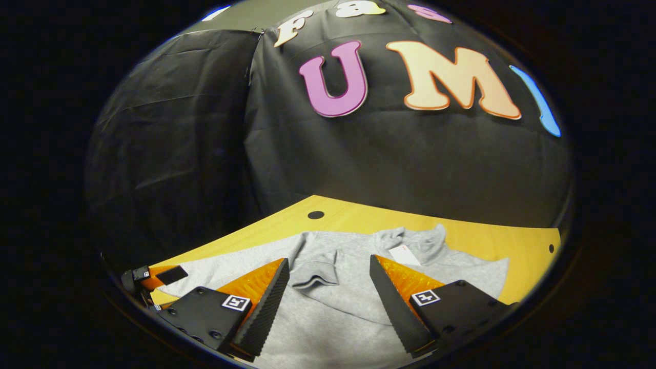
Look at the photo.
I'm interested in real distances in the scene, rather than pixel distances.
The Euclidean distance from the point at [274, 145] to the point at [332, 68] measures 50.6 centimeters.
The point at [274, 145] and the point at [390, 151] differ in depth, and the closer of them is the point at [390, 151].
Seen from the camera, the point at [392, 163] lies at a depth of 46.1 centimeters.
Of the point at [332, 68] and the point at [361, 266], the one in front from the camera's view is the point at [361, 266].
